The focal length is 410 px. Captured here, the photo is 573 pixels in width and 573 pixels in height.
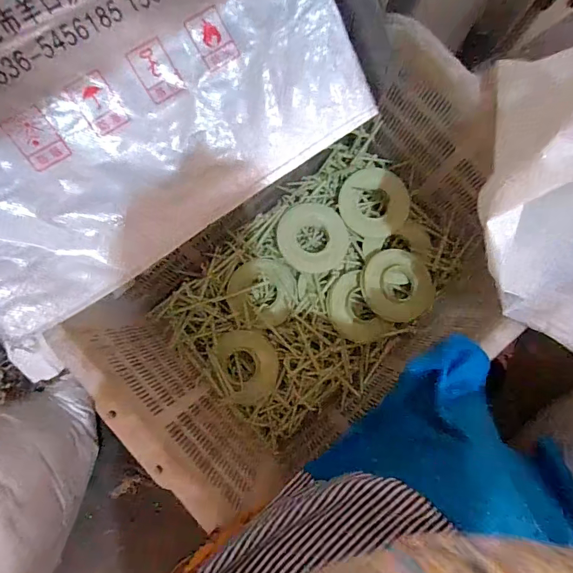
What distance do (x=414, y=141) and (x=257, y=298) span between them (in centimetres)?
39.4

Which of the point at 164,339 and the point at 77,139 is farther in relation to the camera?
the point at 164,339

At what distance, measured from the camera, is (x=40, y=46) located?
0.45 meters

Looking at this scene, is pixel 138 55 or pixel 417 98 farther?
pixel 417 98

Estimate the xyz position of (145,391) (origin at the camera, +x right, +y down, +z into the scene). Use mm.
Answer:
(-199, 148, 573)

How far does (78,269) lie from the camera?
0.50m

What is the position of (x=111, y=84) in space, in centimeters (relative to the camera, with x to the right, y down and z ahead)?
(-20.9, -24.1, 48.5)

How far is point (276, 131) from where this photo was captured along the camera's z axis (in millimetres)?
565

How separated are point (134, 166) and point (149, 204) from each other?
0.05 metres

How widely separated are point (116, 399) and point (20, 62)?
398 millimetres

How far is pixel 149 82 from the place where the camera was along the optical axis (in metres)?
0.50

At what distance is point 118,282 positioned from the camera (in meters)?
0.53

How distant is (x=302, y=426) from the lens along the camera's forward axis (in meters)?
0.73

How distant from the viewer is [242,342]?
0.74 metres

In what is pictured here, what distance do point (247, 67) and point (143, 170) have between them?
189 millimetres

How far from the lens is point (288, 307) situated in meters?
0.74

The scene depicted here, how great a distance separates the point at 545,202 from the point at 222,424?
0.57m

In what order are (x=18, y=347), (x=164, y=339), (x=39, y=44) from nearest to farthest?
(x=39, y=44)
(x=18, y=347)
(x=164, y=339)

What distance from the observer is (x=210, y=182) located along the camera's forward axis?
0.56 m

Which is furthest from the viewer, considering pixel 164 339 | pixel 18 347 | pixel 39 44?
pixel 164 339

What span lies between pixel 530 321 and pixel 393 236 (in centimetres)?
34.2

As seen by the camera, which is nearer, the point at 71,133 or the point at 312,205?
the point at 71,133

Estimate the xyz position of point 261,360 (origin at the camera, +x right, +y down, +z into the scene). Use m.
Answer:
(-0.045, 0.136, 0.741)
